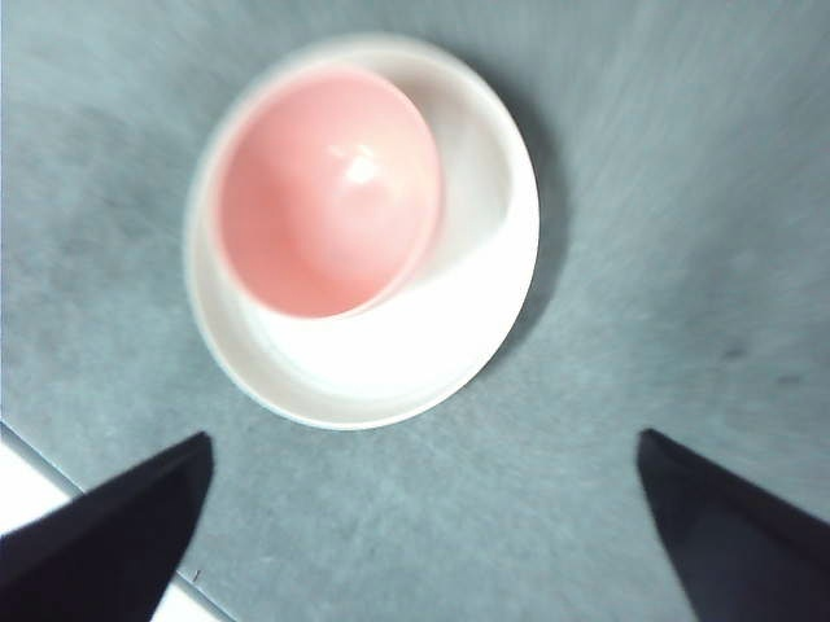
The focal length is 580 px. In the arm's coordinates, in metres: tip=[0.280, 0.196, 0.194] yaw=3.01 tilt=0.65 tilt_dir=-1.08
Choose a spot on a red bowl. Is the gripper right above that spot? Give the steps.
Red bowl: at (324, 193)
Where the gripper would land: (571, 419)
Offset right in the image ≈ -0.128 m
Offset up in the image ≈ 0.120 m
Image right, in the arm's axes = (cos(yaw), sin(yaw)) = (cos(3.01), sin(3.01)) = (-0.991, 0.131)
Image up, in the arm's axes = (-sin(yaw), cos(yaw)) = (-0.131, -0.991)
Move = offset right × image right + offset up × image up = -0.128 × (-0.991, 0.131) + 0.120 × (-0.131, -0.991) = (0.111, -0.136) m
Goal = tip + move = (0.280, 0.196) + (0.111, -0.136) = (0.391, 0.060) m
Distance to move = √(0.111² + (-0.136)²) = 0.176 m
Lined up (within 0.02 m)? 0.176 ≥ 0.02, so no
